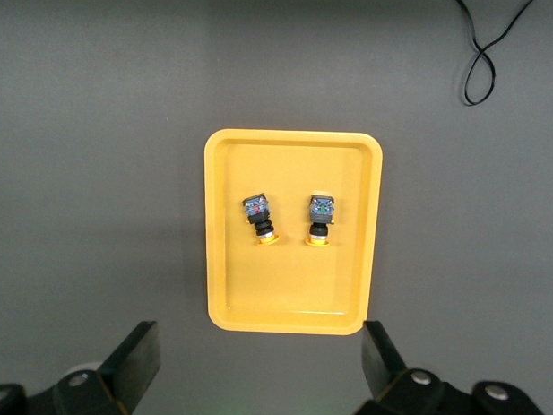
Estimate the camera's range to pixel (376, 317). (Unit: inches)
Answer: Around 23.6 inches.
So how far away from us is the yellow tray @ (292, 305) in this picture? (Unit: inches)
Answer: Around 23.6 inches.
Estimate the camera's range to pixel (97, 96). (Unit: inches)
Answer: Around 21.0 inches.
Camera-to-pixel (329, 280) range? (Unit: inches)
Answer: Around 23.1 inches.
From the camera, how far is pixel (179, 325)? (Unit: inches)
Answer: Around 24.3 inches.
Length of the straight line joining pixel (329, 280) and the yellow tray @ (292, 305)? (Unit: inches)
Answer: Around 3.0 inches.
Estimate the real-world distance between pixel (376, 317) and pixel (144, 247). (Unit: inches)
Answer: Around 16.4 inches.
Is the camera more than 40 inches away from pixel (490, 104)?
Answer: No.
